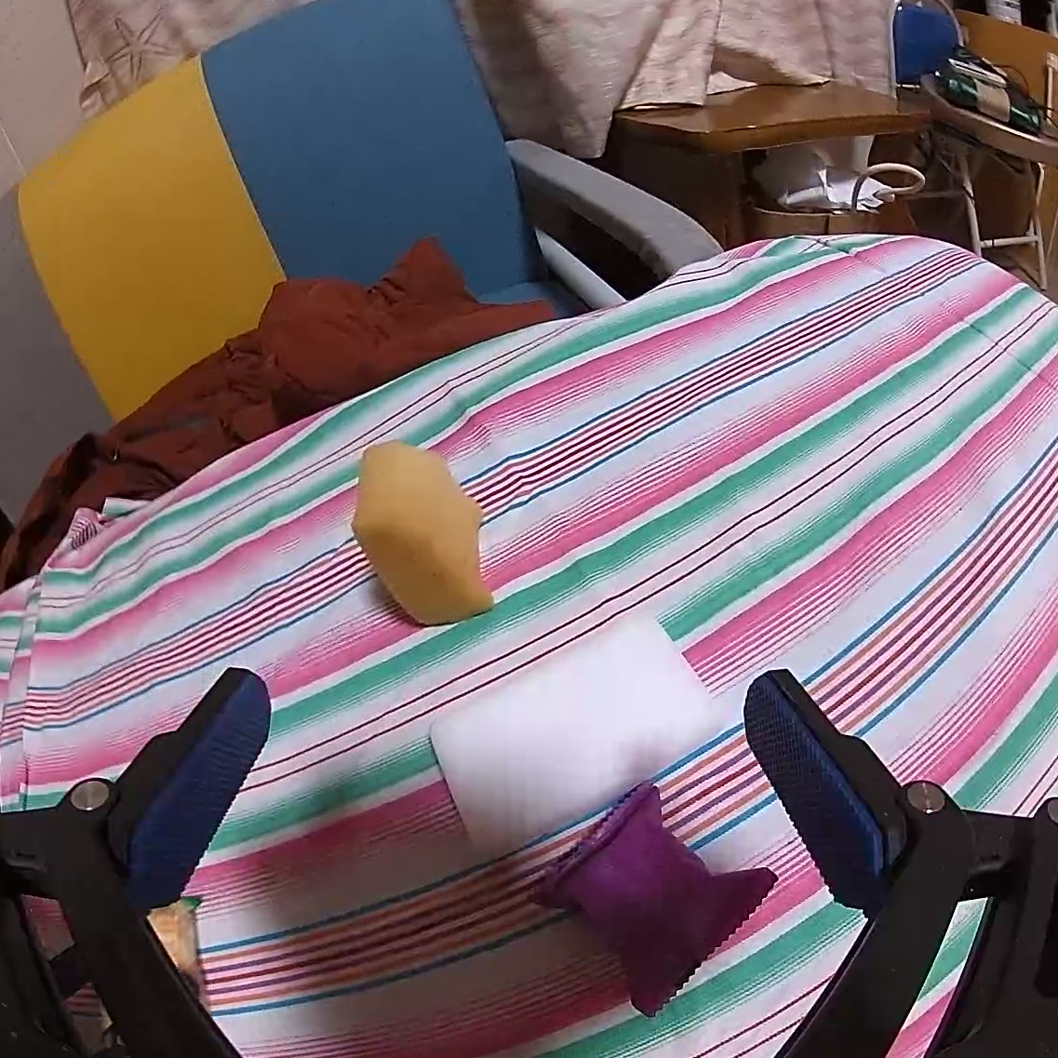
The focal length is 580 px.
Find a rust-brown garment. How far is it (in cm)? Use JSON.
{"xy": [329, 341], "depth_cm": 38.1}
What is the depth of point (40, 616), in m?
0.306
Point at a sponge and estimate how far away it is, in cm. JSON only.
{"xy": [417, 521], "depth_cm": 21.7}
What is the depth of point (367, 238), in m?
0.747
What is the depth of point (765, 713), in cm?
9.8
